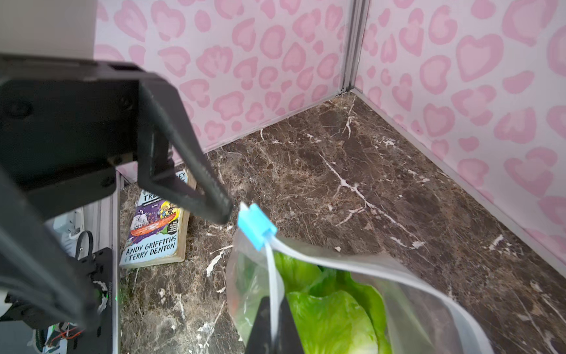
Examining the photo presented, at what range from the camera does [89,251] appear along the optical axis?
43.8cm

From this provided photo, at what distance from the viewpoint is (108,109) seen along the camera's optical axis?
0.109 meters

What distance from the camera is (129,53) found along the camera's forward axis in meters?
0.441

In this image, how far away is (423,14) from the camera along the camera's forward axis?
45.6 centimetres

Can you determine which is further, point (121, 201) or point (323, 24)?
point (323, 24)

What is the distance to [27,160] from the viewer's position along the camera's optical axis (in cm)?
9.3

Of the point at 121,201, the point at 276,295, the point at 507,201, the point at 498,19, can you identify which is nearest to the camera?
the point at 276,295

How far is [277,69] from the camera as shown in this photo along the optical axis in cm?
60.6

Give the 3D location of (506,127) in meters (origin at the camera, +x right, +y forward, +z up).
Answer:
(0.382, 0.399, 0.079)

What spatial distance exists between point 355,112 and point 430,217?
315mm

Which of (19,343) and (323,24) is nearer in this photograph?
(19,343)

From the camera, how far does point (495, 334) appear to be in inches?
13.03

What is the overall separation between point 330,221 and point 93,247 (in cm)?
51.9

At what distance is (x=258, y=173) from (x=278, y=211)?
0.363ft

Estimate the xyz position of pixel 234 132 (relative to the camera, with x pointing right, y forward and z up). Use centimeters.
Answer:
(-15.2, 67.8, 12.9)

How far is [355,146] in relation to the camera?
1.827 feet

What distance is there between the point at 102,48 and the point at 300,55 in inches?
17.72

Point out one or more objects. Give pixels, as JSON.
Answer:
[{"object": "blue slider", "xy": [255, 227]}]
